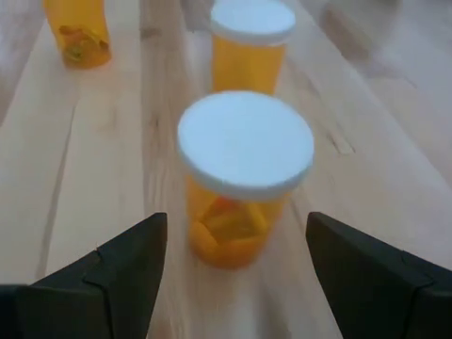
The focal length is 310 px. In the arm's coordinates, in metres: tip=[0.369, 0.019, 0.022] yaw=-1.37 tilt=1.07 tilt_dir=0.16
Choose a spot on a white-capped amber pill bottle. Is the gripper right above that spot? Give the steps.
White-capped amber pill bottle: at (246, 140)
Where the gripper would land: (237, 223)
Offset right in the image ≈ 0.000 m
Offset up in the image ≈ 0.015 m
Image right, in the arm's axes = (cos(yaw), sin(yaw)) = (cos(-1.37), sin(-1.37)) = (0.199, -0.980)
Image up, in the arm's axes = (-sin(yaw), cos(yaw)) = (0.980, 0.199)
Move = offset right · image right + offset up · image up = 0.000 · (0.199, -0.980) + 0.015 · (0.980, 0.199) = (0.015, 0.003) m
Target = tip + move = (0.369, 0.019) + (0.015, 0.003) = (0.384, 0.022) m
Length of the move = √(0.015² + 0.003²) = 0.015 m
Lined up (within 0.02 m)? 0.015 < 0.02, so yes
